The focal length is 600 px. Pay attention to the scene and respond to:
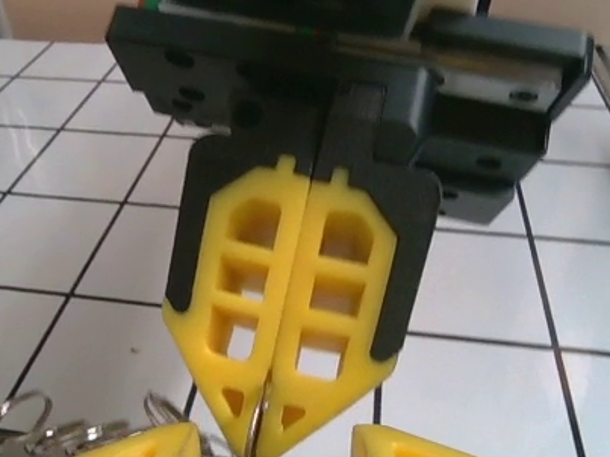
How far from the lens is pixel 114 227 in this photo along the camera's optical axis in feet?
1.429

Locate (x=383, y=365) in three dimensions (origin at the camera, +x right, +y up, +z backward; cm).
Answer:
(1.6, -2.8, -12.2)

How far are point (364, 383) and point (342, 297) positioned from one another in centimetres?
1.8

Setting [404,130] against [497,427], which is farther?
[497,427]

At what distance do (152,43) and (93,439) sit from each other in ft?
0.788

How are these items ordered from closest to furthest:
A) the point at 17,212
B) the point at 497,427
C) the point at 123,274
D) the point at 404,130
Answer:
the point at 404,130
the point at 497,427
the point at 123,274
the point at 17,212

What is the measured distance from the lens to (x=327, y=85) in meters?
0.124

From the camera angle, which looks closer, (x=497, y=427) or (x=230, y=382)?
(x=230, y=382)

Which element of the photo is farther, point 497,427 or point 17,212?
point 17,212

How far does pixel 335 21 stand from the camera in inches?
3.63

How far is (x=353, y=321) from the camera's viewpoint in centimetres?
12.2

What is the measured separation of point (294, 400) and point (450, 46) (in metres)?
0.081

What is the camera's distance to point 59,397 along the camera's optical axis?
0.322m

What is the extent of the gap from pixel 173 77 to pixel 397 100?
2.04 inches

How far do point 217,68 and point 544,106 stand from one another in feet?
0.240

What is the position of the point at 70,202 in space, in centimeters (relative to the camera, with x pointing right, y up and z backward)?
(-18.4, 2.1, -45.8)

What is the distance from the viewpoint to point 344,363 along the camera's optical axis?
123 mm

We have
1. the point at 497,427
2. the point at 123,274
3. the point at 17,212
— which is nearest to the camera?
the point at 497,427

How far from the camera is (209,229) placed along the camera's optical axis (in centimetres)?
12.3

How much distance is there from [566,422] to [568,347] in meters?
0.053

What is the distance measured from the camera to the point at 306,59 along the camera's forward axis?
0.123 meters

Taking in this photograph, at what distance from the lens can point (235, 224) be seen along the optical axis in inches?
4.98

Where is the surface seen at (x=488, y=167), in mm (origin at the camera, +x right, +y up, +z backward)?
(46, 15, -154)
